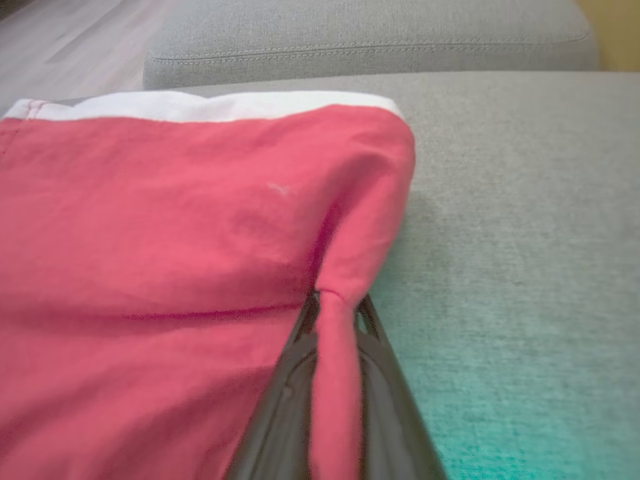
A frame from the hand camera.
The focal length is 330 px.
I'd like to know which is nearer the camera: point column 438, row 309 or point column 33, row 78.
point column 438, row 309
Is it point column 233, row 40 or point column 345, row 133 that's farther from the camera?
point column 233, row 40
i need the depth for point column 432, row 351
9.5 centimetres
Q: distance between point column 33, row 78 and point column 214, row 193?
169.3 centimetres
depth of point column 129, row 357
8.3 centimetres
Need depth of point column 214, row 193 from the camera.
10.0 centimetres
